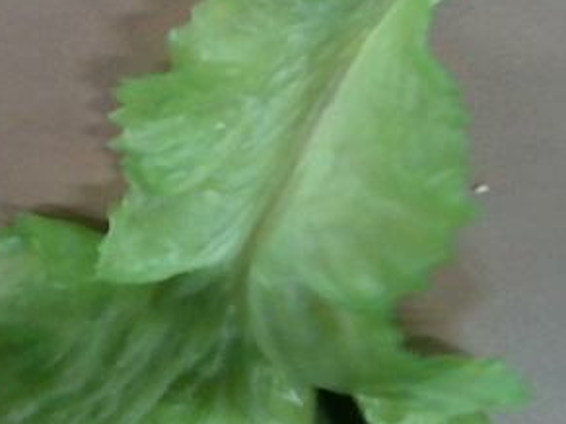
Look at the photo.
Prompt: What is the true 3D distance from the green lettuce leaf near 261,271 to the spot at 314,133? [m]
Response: 0.030 m

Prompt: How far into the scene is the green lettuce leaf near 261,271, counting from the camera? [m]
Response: 0.144 m

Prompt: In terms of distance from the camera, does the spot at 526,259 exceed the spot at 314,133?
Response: Yes

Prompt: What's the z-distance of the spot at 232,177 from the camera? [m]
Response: 0.135 m

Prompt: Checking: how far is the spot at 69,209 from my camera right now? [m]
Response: 0.149 m

